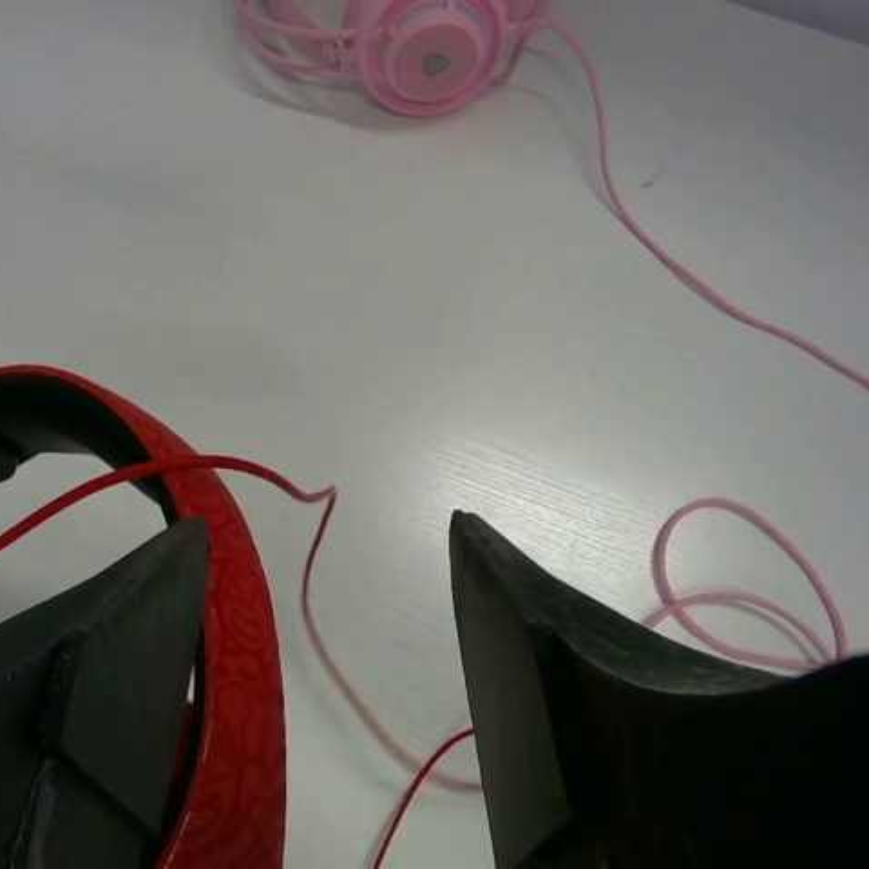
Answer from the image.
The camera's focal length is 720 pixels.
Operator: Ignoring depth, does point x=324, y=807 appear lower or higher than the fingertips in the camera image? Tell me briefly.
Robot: In the camera image, point x=324, y=807 appears lower than the fingertips.
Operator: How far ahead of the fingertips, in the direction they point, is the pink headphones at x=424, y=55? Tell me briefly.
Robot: 39.3 cm in the pointing direction.
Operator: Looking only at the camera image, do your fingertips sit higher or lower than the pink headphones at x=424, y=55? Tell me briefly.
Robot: In the camera image, the fingertips appear lower than the pink headphones at x=424, y=55.
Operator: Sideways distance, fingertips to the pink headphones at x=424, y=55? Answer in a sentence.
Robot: It's 5.2 cm to the right.
